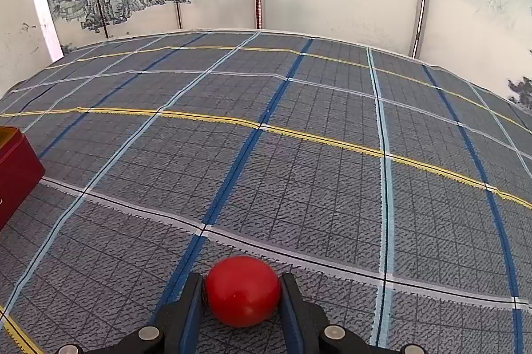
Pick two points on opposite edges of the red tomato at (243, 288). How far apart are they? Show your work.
Physical span ≈ 3.1 cm
Edge pixels: (243, 255), (243, 328)
Span in the image = 328 − 255 = 73 px
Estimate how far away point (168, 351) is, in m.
0.07
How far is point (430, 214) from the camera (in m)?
0.15
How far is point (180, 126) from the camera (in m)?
0.23
